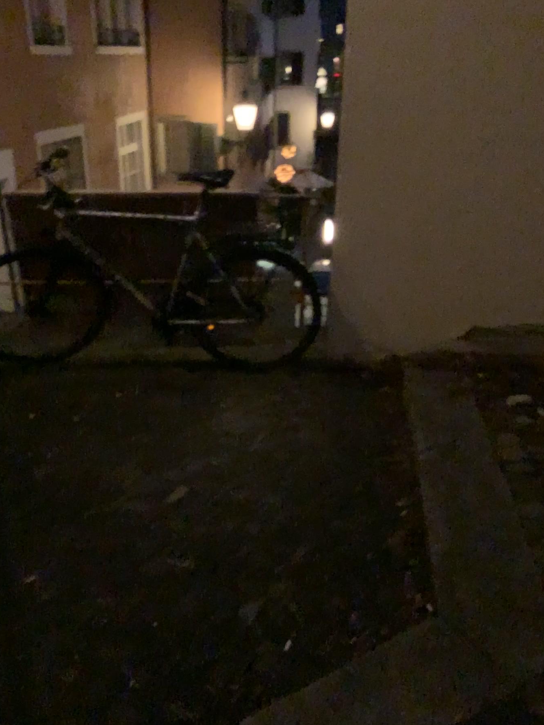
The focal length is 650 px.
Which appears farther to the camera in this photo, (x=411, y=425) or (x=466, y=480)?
(x=411, y=425)

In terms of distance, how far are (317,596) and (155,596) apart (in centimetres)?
50

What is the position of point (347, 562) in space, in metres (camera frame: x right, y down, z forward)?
(0.25, 0.67, 2.18)

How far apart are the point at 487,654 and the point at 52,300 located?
107 inches

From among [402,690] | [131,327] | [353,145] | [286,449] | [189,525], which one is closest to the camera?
[402,690]

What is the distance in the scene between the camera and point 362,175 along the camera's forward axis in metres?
3.12

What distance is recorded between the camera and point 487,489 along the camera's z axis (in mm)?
2363

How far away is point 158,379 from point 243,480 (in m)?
1.01

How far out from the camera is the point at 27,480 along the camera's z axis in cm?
260

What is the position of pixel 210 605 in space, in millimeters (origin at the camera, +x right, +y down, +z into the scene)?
(-190, 747, 2015)

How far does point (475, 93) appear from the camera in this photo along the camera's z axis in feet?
9.57

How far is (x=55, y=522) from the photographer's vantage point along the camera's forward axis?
2.36m

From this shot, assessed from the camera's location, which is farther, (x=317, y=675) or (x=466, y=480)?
(x=466, y=480)

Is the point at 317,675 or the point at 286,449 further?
the point at 286,449

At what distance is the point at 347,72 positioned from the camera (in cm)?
295

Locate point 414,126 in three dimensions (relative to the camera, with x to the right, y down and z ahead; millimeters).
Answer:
(654, -1081, 3006)

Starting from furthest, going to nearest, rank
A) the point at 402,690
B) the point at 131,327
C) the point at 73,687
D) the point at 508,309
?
the point at 131,327 > the point at 508,309 > the point at 73,687 > the point at 402,690

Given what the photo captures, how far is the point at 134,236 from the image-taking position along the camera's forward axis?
3367 mm

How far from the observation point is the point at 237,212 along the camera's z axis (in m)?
3.38

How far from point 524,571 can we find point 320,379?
1.65 m

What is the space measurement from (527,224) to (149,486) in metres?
2.11

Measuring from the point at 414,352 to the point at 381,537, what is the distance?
55.3 inches

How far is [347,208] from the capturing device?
3.20 metres
